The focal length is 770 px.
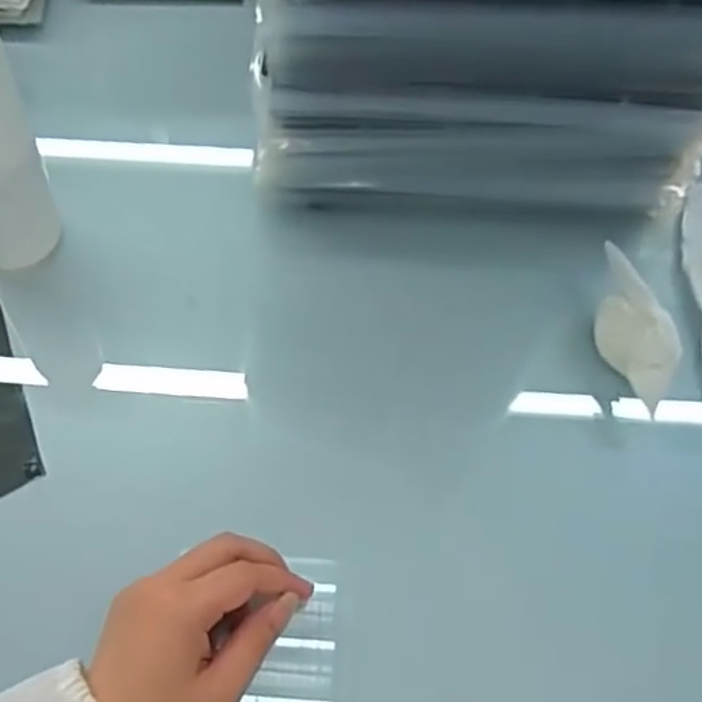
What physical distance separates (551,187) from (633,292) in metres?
0.10

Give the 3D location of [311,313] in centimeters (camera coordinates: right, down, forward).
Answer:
(-5.0, -3.6, 82.6)

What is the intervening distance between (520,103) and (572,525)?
0.47m

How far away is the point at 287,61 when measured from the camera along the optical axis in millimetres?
455

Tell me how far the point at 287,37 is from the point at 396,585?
0.61 metres

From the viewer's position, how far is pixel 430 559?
86.2 centimetres

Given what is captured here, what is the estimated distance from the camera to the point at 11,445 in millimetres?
434

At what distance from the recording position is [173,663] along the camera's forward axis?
0.35 metres

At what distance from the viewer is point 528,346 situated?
824mm

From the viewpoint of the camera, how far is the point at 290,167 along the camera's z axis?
1.651 ft

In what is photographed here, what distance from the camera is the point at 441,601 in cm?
84.8

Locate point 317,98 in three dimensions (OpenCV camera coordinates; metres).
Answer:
(-0.025, -0.147, 0.471)

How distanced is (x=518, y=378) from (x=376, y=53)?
452 mm

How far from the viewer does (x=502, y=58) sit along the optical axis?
1.531ft

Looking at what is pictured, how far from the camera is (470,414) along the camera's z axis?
0.86 m

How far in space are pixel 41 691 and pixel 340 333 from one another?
21.74 inches

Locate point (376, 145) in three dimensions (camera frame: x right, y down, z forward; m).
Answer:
(0.010, -0.125, 0.499)
